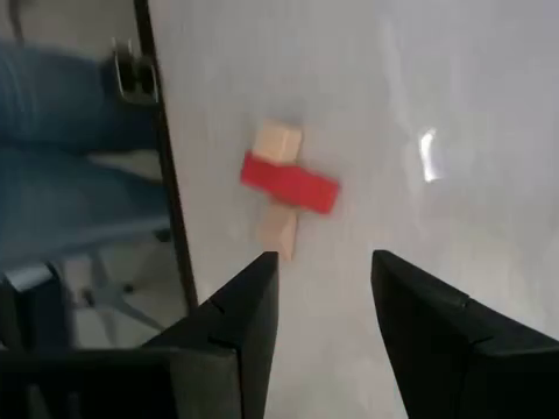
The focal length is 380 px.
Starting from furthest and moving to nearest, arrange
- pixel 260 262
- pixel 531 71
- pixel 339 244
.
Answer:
pixel 339 244 → pixel 531 71 → pixel 260 262

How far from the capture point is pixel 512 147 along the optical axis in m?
0.261

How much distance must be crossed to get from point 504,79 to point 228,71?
24.9 centimetres

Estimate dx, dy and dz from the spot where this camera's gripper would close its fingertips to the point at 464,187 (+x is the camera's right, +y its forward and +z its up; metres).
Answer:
(0.126, 0.173, 0.034)

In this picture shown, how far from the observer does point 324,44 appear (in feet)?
1.068

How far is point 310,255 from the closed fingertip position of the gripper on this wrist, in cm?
25.0

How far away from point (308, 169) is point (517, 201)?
172mm

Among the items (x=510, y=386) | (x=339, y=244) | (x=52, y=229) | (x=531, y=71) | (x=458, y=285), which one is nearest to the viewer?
(x=510, y=386)

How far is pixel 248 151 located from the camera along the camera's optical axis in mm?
350

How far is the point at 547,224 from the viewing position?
0.838 ft

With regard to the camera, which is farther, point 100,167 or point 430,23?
point 100,167

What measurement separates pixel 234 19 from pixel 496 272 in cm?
32.8

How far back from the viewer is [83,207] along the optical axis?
1.800 ft

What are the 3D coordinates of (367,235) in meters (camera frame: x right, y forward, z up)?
(0.077, 0.325, -0.023)

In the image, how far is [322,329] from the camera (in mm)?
359

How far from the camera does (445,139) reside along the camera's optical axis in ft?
0.931

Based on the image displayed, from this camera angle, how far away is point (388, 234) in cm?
31.5

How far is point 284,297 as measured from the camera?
1.236 feet

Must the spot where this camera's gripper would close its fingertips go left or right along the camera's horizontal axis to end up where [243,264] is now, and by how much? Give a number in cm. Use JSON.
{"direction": "left", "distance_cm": 5.3}

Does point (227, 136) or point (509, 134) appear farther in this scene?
point (227, 136)

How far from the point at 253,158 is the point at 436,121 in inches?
6.29

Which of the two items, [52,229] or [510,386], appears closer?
[510,386]

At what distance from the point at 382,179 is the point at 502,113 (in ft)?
0.330

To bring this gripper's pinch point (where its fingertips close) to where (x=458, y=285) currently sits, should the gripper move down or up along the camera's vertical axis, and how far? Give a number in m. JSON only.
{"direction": "down", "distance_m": 0.043}

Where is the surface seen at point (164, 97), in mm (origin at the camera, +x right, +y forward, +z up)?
(-129, 430, 127)

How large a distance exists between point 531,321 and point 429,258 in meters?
0.084

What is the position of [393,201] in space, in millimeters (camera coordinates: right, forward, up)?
(95, 310, 6)
